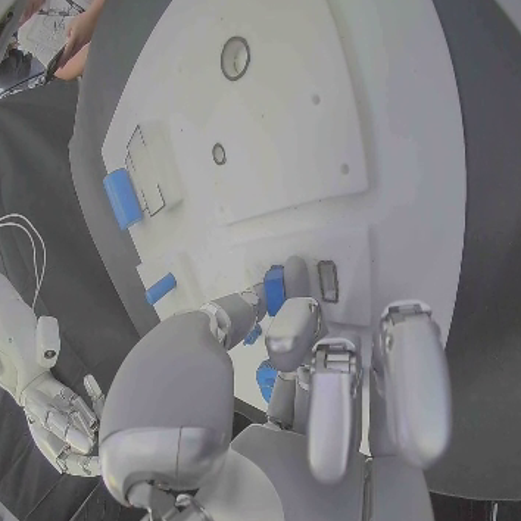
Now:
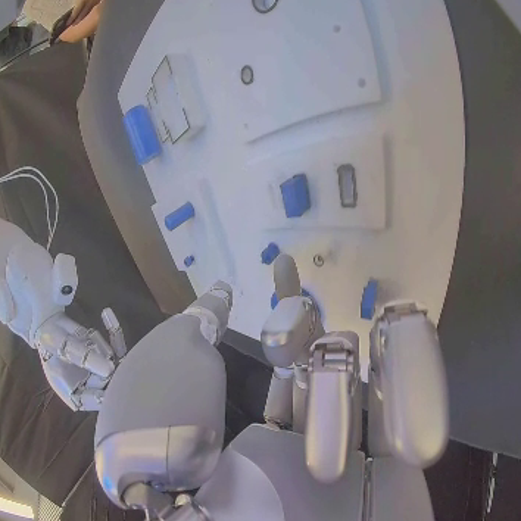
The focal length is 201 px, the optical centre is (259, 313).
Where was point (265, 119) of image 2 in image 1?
[240, 205]
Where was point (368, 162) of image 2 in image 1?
[352, 258]
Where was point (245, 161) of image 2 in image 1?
[222, 242]
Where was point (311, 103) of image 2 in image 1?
[288, 191]
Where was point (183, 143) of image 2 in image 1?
[162, 214]
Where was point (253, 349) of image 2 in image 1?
[245, 409]
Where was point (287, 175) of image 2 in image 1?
[266, 264]
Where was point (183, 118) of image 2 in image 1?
[158, 195]
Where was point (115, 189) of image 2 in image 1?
[104, 239]
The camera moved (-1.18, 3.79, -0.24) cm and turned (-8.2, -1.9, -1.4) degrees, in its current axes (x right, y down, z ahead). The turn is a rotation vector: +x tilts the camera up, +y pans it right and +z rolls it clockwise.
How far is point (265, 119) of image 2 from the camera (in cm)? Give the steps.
Same point in image 1: (240, 205)
Lens distortion: too large to triangulate
Depth by eye ≈ 12.5 cm
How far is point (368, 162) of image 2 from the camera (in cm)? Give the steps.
Same point in image 1: (352, 258)
Lens distortion: too large to triangulate
Depth by eye ≈ 10.3 cm
